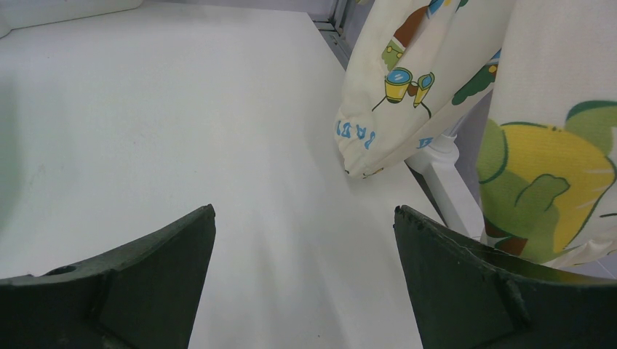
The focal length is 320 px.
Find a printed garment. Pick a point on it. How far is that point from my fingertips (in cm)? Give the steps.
Where the fingertips would meet: at (303, 211), depth: about 15.0 cm
Printed garment: at (425, 59), depth: about 19.5 cm
Forward = object depth - fingertip depth = 19.5 - 15.0 = 4.5 cm
Right of the fingertips: about 7.5 cm
Down from the fingertips: about -8.9 cm
Straight-line distance = sqrt(forward^2 + right^2 + down^2) = sqrt(4.5^2 + 7.5^2 + (-8.9)^2) = 12.5 cm
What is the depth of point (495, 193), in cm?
8.9
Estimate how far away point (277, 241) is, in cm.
25.2
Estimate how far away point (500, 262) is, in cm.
8.1
